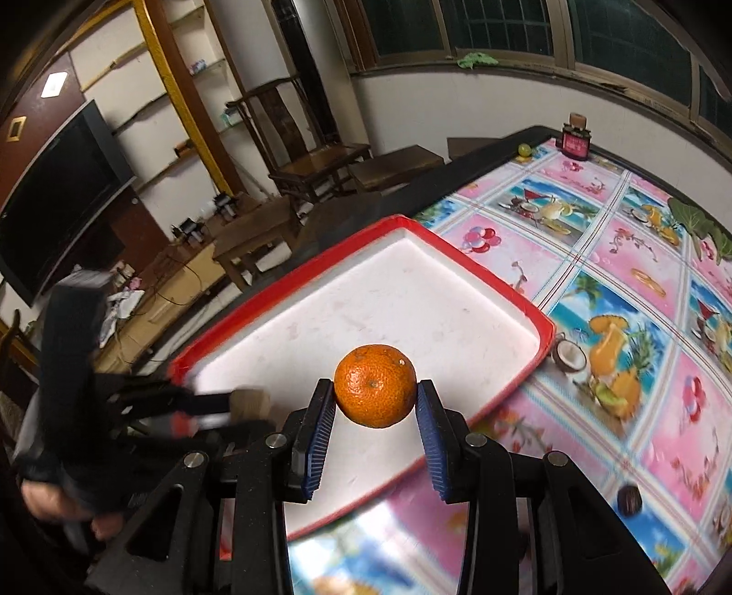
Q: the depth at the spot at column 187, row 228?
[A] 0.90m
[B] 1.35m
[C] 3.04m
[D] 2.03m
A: [B]
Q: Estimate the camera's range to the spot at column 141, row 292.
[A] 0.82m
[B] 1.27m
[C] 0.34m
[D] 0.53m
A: [B]
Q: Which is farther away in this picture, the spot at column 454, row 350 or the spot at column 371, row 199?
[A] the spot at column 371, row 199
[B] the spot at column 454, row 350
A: [A]
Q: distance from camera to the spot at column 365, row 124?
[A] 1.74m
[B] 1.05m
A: [A]
